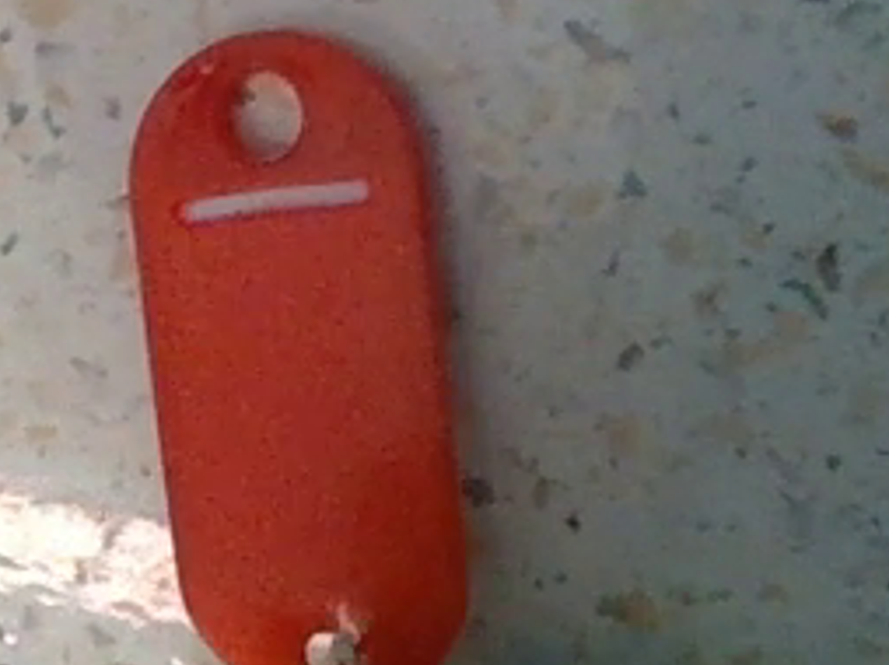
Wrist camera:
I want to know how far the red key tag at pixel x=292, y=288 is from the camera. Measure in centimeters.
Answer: 10cm
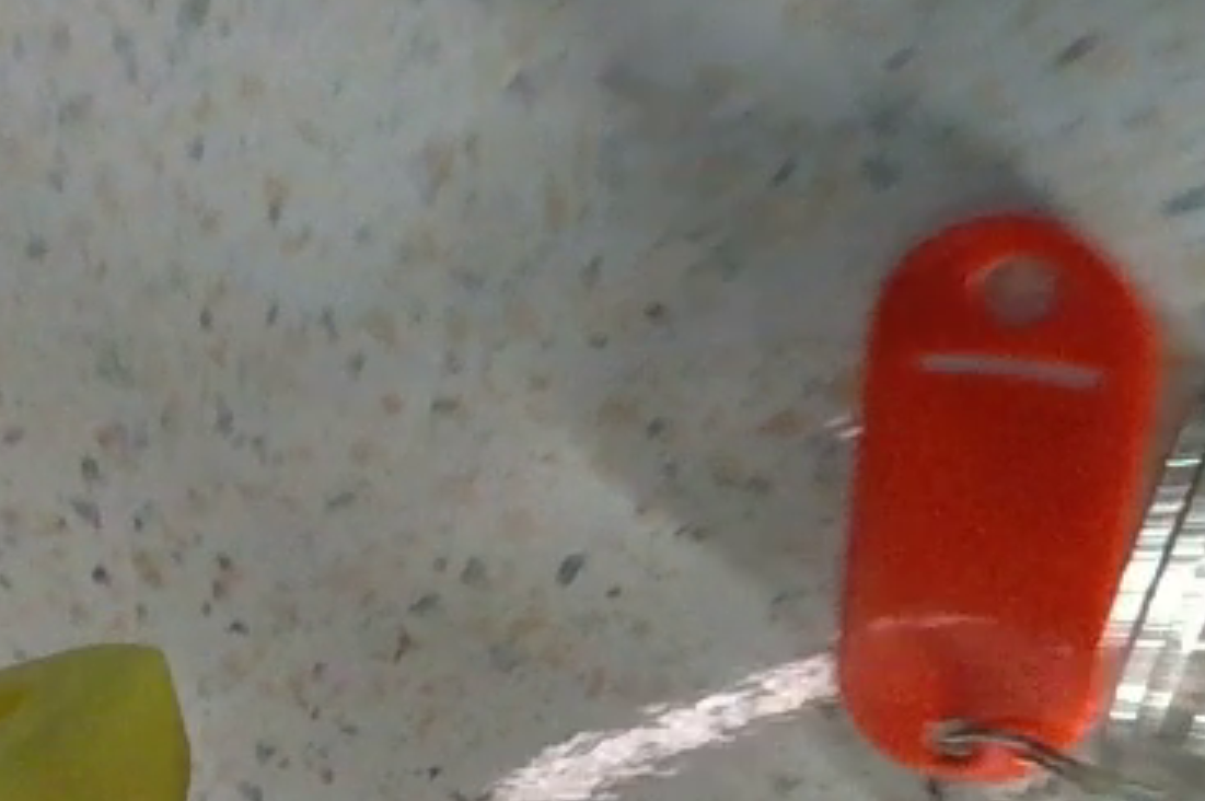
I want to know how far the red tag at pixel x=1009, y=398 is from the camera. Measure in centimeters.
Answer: 10cm
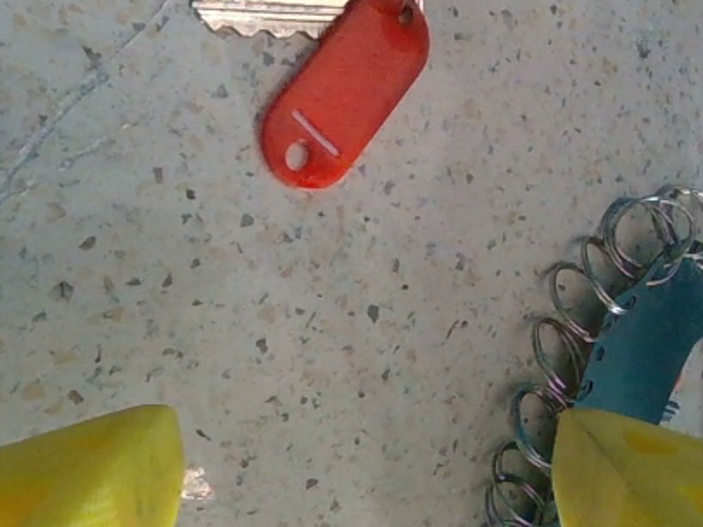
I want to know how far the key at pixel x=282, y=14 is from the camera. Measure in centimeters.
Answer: 13cm
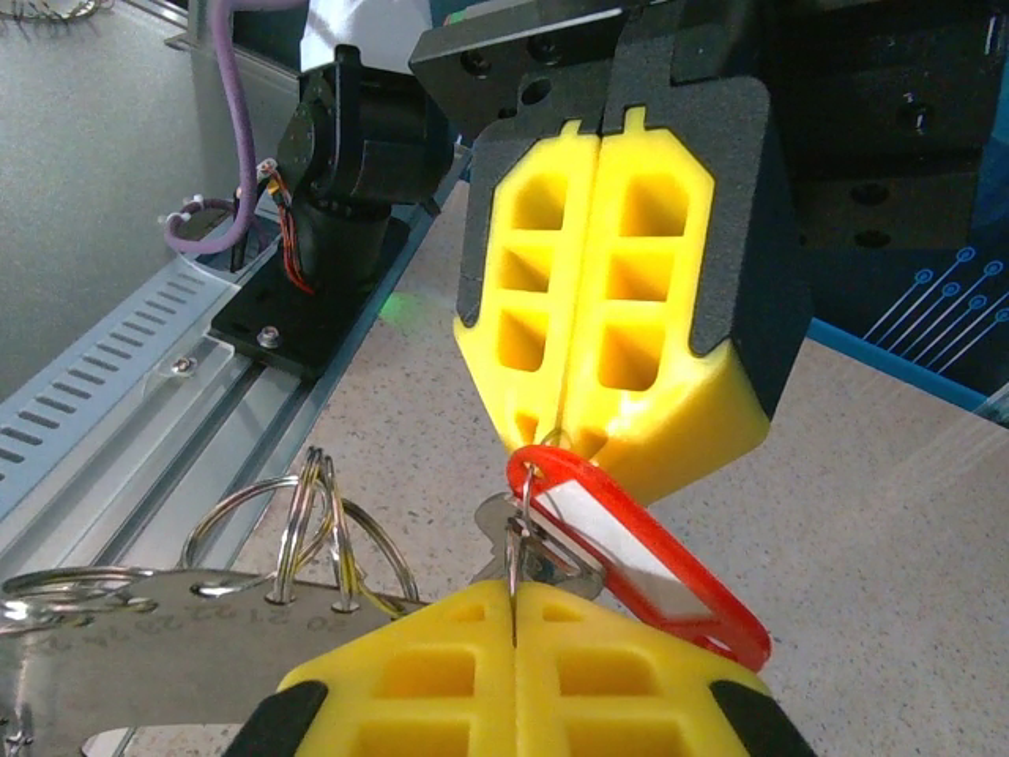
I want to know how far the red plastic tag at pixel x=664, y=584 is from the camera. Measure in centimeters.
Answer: 9cm
